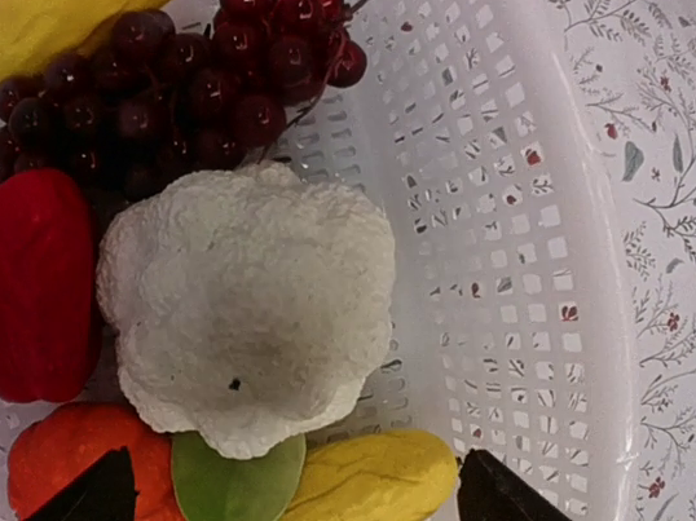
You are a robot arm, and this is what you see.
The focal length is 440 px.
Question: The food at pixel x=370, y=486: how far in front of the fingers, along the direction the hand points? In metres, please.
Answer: 0.034 metres

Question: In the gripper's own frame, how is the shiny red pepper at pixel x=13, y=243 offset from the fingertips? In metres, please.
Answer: left 0.097 metres, up 0.035 metres, forward 0.055 metres

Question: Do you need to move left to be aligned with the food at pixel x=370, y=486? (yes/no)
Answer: no

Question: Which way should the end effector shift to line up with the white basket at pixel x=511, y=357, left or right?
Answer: right

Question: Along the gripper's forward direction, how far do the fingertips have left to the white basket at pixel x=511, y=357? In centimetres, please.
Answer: 5.5 centimetres

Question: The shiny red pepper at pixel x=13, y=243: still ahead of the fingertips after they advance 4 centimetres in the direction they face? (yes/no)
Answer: yes

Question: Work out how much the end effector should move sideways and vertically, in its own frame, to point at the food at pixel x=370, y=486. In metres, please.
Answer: right 0.027 metres, down 0.055 metres

